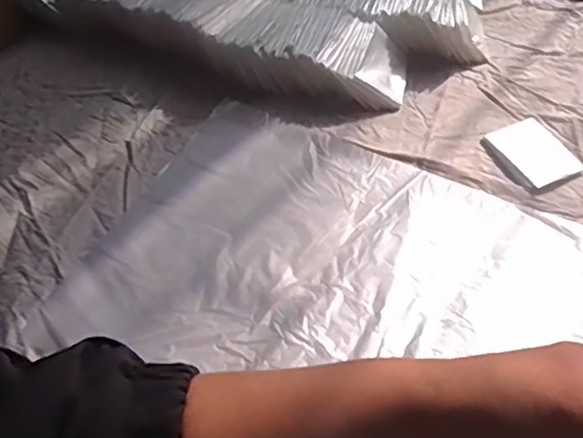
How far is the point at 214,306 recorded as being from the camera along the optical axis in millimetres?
533

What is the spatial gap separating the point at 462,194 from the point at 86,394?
1.334 ft

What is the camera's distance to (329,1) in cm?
70.4

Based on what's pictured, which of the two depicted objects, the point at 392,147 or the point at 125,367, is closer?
the point at 125,367

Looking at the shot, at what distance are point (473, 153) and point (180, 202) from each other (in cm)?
29.1

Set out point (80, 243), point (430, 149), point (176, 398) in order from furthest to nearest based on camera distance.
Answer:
point (430, 149) > point (80, 243) > point (176, 398)

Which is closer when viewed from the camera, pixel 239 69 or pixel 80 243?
pixel 80 243

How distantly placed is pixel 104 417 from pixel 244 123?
0.420 metres

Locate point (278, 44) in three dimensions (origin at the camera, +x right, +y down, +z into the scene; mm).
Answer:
(-13, -185, 662)

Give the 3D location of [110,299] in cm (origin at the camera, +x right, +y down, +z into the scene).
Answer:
(-14.6, 6.4, 54.1)

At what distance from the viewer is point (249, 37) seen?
0.662 metres

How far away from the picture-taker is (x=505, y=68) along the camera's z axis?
0.699 meters

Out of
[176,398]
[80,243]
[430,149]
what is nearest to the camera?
[176,398]

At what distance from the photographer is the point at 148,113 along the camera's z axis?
26.42 inches

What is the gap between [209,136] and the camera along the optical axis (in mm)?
650

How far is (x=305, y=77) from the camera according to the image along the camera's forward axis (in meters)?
0.664

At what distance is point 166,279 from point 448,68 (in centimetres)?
39.0

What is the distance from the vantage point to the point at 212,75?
668mm

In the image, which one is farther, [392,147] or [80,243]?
[392,147]

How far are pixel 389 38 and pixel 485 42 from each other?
12.3 centimetres

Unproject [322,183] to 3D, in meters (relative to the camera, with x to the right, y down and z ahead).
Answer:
(0.030, -0.035, 0.610)

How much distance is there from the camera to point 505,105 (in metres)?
0.668

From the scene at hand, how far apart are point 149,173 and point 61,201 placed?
0.081 m
